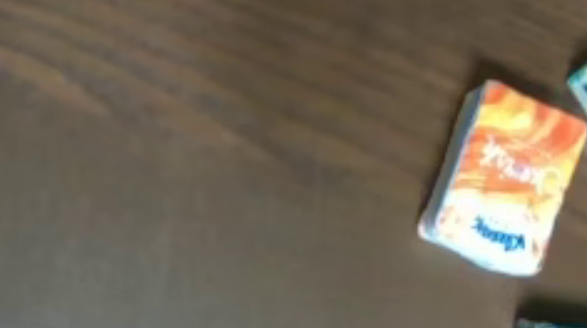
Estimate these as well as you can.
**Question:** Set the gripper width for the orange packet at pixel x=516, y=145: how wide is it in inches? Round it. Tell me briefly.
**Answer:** Roughly 2 in.

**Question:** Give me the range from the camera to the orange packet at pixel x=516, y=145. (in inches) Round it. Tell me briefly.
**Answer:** The depth is 14 in.

